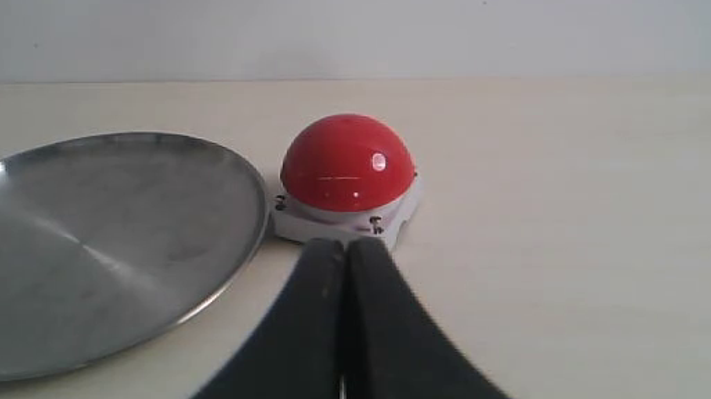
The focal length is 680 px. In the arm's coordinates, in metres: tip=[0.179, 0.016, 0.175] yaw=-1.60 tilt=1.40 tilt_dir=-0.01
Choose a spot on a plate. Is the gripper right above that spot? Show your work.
Plate: at (212, 279)
Where the gripper would land: below the image
Error right in the image ≈ -0.092 m
Error up in the image ≈ 0.230 m
Image right, in the arm's axes = (cos(yaw), sin(yaw)) = (cos(-1.60), sin(-1.60)) = (-0.029, -1.000)
Image up, in the arm's axes = (-sin(yaw), cos(yaw)) = (1.000, -0.029)
Move = error right × image right + error up × image up = -0.092 × (-0.029, -1.000) + 0.230 × (1.000, -0.029) = (0.233, 0.085) m
New position = tip + move = (0.179, 0.016) + (0.233, 0.085) = (0.412, 0.101) m
Distance to move = √(0.233² + 0.085²) = 0.248 m
Lined up (within 0.02 m)? 0.248 ≥ 0.02, so no
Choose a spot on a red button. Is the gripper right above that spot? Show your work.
Red button: at (347, 162)
Where the gripper would land: below the image
Error right in the image ≈ -0.003 m
Error up in the image ≈ 0.280 m
Image right, in the arm's axes = (cos(yaw), sin(yaw)) = (cos(-1.60), sin(-1.60)) = (-0.029, -1.000)
Image up, in the arm's axes = (-sin(yaw), cos(yaw)) = (1.000, -0.029)
Move = error right × image right + error up × image up = -0.003 × (-0.029, -1.000) + 0.280 × (1.000, -0.029) = (0.280, -0.005) m
New position = tip + move = (0.179, 0.016) + (0.280, -0.005) = (0.459, 0.011) m
Distance to move = √(0.280² + (-0.005)²) = 0.280 m
Lined up (within 0.02 m)? 0.280 ≥ 0.02, so no
